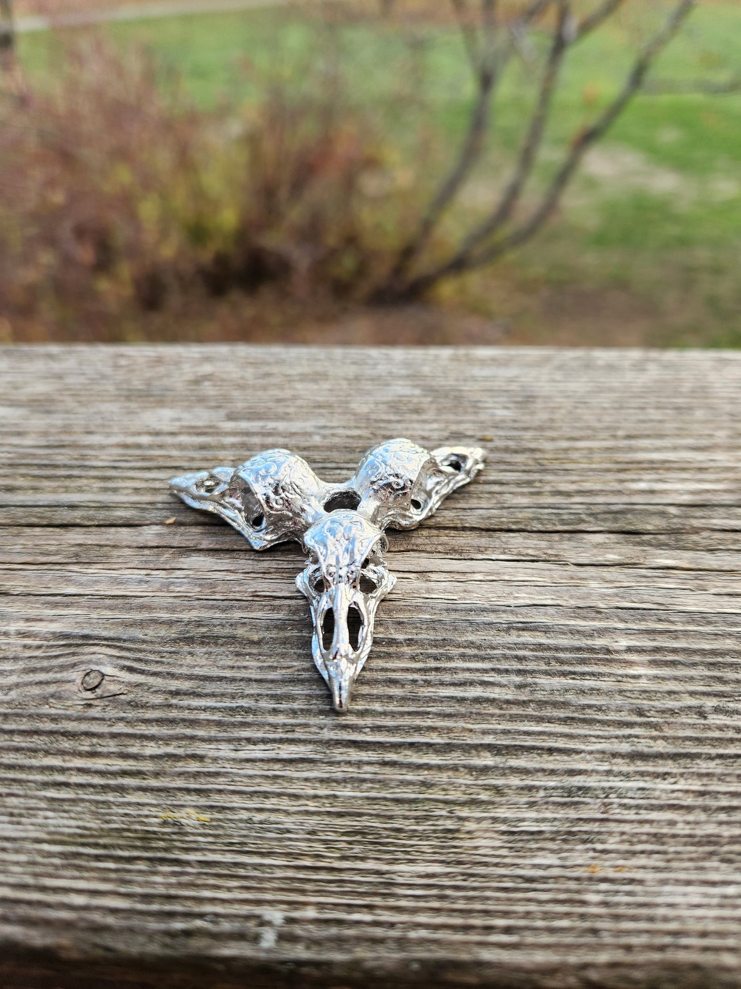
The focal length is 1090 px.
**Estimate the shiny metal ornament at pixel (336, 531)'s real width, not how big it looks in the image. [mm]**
approx. 55 mm

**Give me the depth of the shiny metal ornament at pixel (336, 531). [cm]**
approx. 19.6 cm

